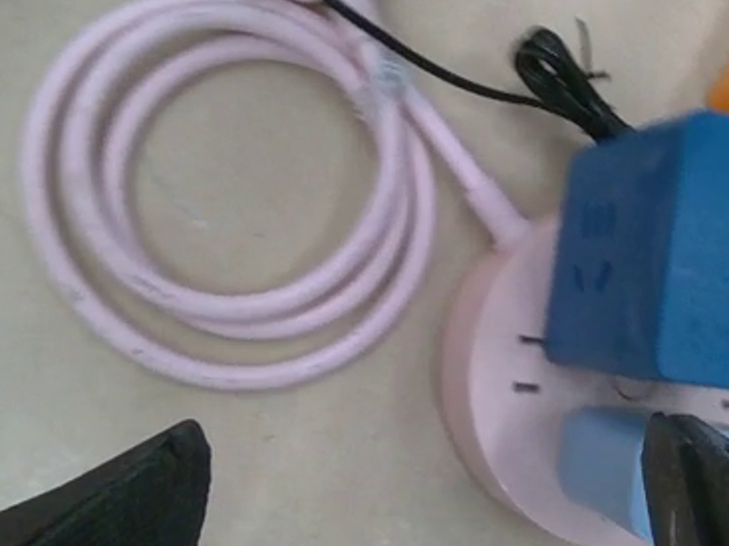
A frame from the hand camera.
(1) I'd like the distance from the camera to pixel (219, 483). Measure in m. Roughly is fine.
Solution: Approx. 0.24 metres.
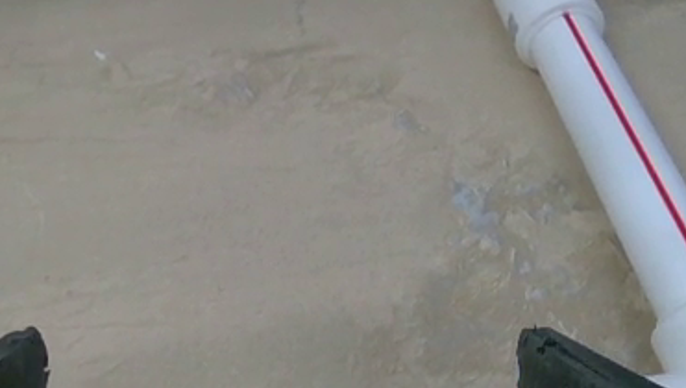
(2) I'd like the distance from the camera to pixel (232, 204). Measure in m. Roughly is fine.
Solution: Approx. 0.29 metres.
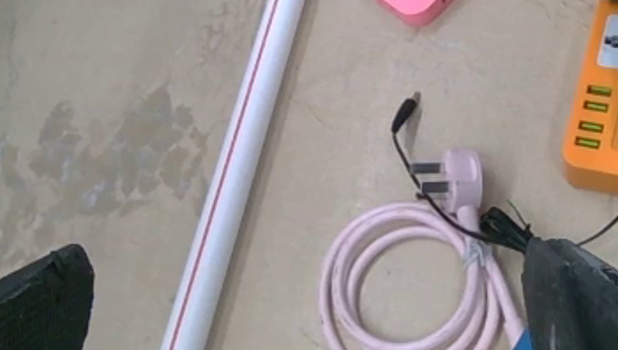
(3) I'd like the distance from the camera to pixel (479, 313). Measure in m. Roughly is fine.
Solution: Approx. 0.41 metres.
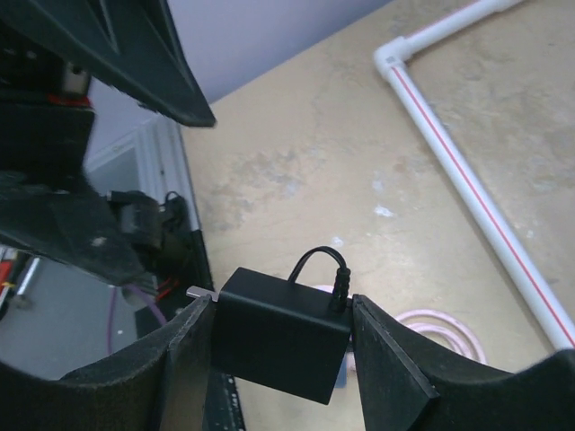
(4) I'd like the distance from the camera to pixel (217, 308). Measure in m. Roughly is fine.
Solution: Approx. 0.14 metres.
